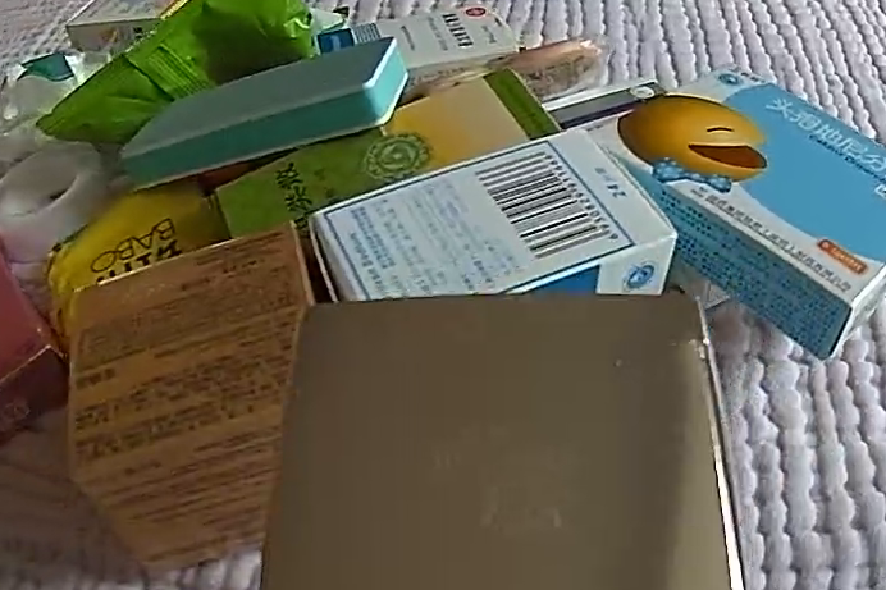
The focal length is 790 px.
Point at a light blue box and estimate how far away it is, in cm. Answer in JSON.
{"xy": [529, 215], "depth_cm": 18.2}
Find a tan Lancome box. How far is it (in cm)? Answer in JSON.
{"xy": [499, 516], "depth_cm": 8.3}
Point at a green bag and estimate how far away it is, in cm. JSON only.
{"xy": [243, 24], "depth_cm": 23.0}
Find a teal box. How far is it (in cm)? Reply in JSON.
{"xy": [785, 210], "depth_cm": 19.5}
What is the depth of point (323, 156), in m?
0.213
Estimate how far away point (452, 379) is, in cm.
9.2
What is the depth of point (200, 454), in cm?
14.9
